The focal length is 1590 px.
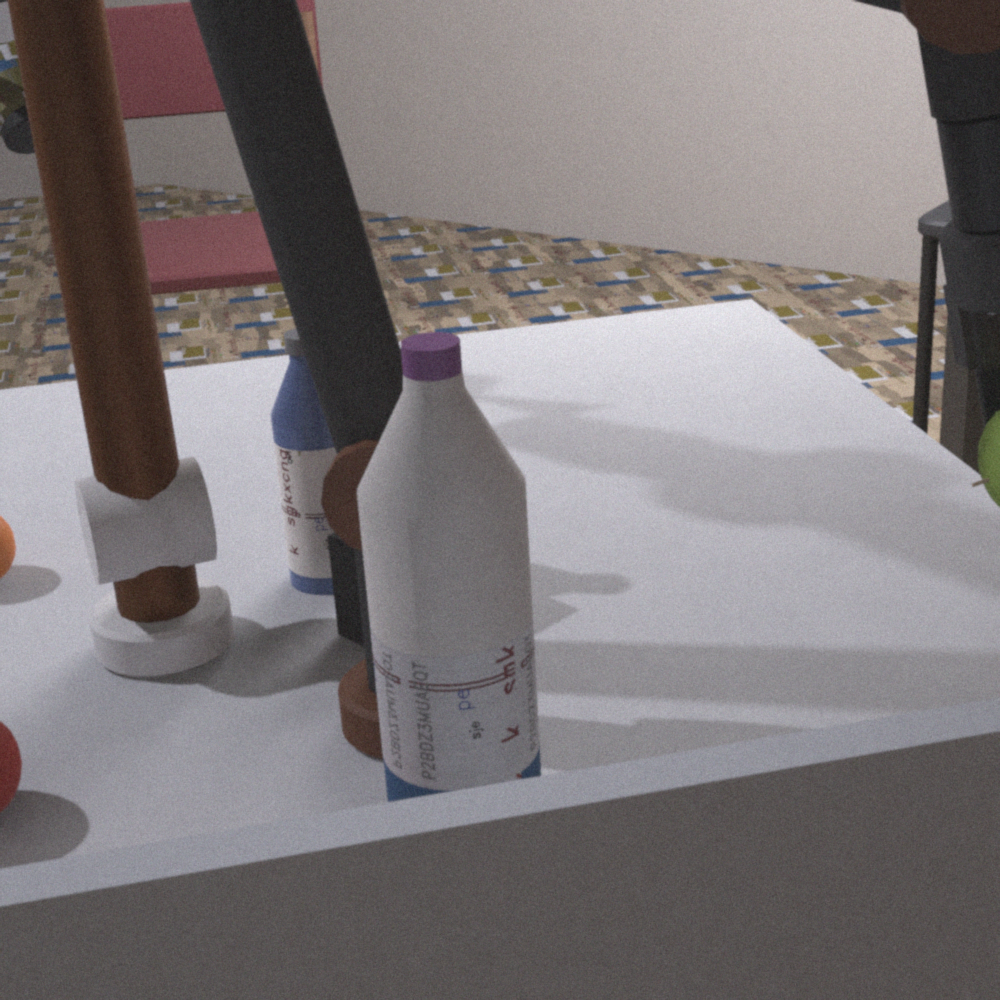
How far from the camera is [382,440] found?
812 mm

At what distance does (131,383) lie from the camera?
1071mm

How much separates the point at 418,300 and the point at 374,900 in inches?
140.66

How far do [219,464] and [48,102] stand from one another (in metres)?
0.528

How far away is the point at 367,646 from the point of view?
1.014m

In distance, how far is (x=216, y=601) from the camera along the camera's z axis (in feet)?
3.792

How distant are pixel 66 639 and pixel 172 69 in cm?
194.4

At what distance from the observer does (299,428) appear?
1.177m

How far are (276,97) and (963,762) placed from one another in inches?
20.60

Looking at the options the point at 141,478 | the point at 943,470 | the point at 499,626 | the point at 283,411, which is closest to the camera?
the point at 499,626

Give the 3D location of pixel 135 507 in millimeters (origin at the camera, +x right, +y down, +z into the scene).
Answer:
(-250, 5, 1093)

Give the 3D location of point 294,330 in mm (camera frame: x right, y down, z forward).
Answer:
(-153, -126, 1186)

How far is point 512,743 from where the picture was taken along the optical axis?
0.855 metres

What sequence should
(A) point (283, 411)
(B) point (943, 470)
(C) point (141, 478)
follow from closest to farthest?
(C) point (141, 478)
(A) point (283, 411)
(B) point (943, 470)

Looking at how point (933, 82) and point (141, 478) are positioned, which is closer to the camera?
point (933, 82)

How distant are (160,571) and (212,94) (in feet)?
6.552

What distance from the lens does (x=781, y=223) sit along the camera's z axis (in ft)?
13.465

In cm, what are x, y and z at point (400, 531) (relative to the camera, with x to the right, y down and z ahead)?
(-5.0, 1.6, 79.7)

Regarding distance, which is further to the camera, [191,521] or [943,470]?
[943,470]

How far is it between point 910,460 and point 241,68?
771 mm

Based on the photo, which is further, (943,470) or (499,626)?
(943,470)

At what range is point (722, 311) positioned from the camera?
183.3cm

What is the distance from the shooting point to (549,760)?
100.6 cm
